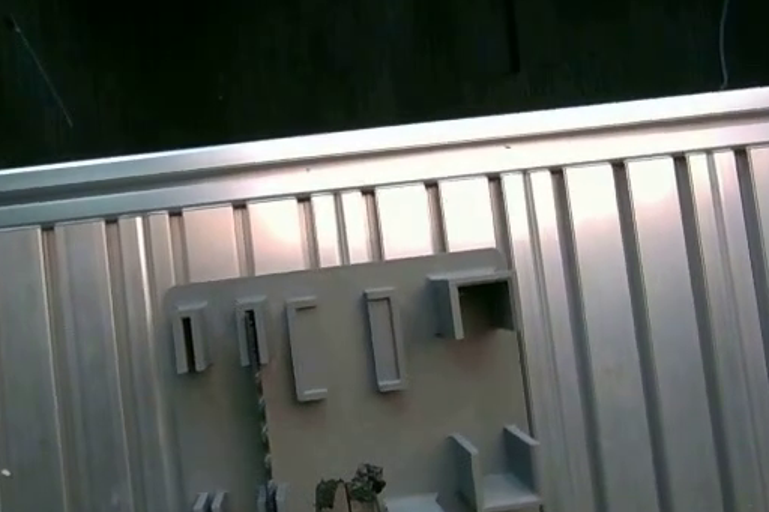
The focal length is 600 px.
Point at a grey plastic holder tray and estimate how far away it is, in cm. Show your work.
Position in the image: (388, 361)
Endpoints: (182, 439), (526, 401)
Size in pixels = √((526 − 182)² + (439 − 401)²) = 346 px
Real size ≈ 20.7 cm
Distance = focal length × real size / size in pixels = 600 × 20.7 / 346 = 35.9 cm
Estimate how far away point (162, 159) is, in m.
0.37
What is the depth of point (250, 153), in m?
0.37
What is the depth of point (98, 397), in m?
0.36
